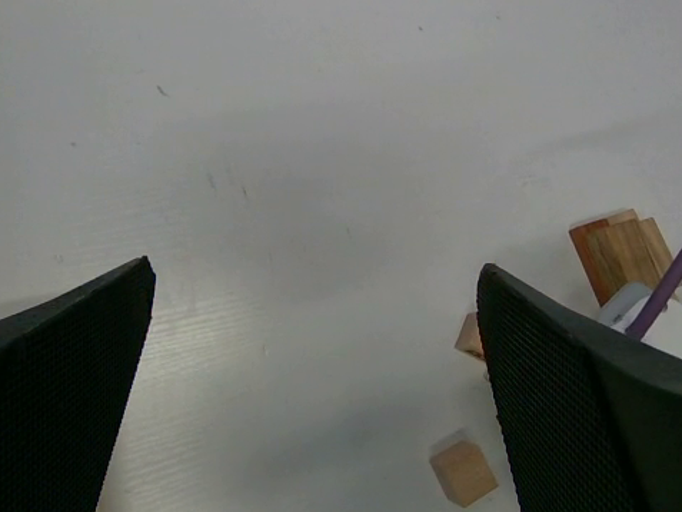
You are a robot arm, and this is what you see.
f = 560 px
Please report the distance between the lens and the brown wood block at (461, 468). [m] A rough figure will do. around 0.38 meters
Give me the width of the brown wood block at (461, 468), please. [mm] around 35 millimeters
